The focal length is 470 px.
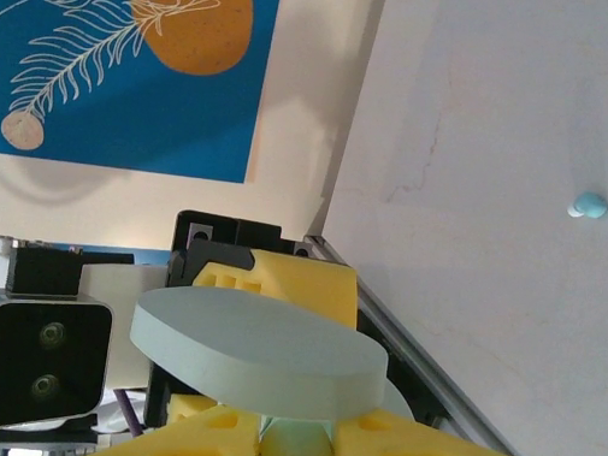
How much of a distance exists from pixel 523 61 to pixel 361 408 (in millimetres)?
430

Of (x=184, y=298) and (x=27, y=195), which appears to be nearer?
(x=184, y=298)

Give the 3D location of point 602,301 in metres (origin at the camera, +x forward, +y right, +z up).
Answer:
(0.337, 0.213, -0.052)

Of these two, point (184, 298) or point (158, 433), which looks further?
point (184, 298)

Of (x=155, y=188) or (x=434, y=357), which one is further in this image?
(x=155, y=188)

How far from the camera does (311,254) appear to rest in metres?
0.779

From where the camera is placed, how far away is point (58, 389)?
0.154m

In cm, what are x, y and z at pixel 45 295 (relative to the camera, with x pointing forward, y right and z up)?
(15.8, -8.9, -2.3)

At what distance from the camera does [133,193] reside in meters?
0.687

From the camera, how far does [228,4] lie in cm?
63.5

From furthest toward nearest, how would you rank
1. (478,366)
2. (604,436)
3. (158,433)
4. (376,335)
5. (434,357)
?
(376,335) > (434,357) > (478,366) > (604,436) > (158,433)

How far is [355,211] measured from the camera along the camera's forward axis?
0.671m

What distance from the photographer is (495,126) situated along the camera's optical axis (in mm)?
447

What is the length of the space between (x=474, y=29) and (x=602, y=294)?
29.0cm

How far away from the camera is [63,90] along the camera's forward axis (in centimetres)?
60.7

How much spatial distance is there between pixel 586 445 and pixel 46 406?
1.170 ft

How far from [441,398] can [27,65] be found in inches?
24.58

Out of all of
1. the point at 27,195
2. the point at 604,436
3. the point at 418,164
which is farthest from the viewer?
the point at 27,195

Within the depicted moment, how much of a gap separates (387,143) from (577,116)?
0.263m

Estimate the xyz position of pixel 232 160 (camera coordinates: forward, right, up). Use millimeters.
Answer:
(720, -108, 102)

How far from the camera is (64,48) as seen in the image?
1.936ft

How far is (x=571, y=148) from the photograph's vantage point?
37.3cm

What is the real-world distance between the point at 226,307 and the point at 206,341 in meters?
0.018
